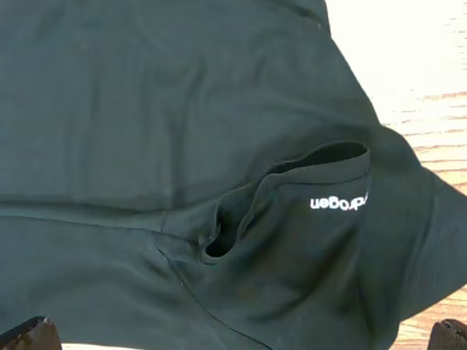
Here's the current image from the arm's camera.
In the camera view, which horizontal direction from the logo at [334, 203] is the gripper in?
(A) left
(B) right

A

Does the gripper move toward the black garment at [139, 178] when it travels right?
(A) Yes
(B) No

B

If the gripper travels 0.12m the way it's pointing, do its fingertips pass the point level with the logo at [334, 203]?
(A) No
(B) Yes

A

